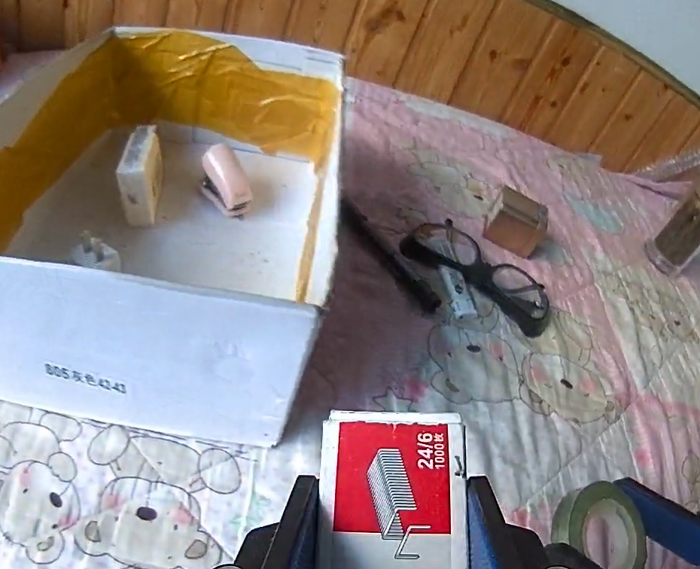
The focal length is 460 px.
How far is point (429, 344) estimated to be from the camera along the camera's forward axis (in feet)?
1.097

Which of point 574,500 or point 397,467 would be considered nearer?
point 397,467

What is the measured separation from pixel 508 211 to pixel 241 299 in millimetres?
334

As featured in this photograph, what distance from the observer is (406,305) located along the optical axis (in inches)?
14.04

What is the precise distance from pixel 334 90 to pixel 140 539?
366 mm

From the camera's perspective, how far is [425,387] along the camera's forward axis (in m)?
0.306

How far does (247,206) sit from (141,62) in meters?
0.185

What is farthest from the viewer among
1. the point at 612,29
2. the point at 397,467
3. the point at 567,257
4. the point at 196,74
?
the point at 612,29

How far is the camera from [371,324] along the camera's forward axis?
13.13 inches

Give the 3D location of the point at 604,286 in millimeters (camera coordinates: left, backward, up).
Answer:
(-283, -467, 7)

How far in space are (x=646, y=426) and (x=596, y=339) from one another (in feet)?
0.325

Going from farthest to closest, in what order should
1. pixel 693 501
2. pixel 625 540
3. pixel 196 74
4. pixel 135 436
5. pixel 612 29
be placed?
pixel 612 29 > pixel 196 74 > pixel 693 501 > pixel 135 436 > pixel 625 540

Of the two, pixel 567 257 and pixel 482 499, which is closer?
pixel 482 499

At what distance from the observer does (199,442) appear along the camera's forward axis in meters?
0.242

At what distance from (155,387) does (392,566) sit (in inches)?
6.15

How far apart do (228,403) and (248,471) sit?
4.9 cm

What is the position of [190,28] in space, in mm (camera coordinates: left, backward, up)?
(241, -596, 395)

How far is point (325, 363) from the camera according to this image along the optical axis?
0.987 feet

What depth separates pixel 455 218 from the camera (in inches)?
18.26

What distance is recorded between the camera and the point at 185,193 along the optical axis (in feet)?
1.257

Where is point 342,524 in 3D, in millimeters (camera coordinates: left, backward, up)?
(3, -98, -56)

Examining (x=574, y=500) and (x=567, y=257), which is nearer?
(x=574, y=500)

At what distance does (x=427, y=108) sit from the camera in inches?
25.76
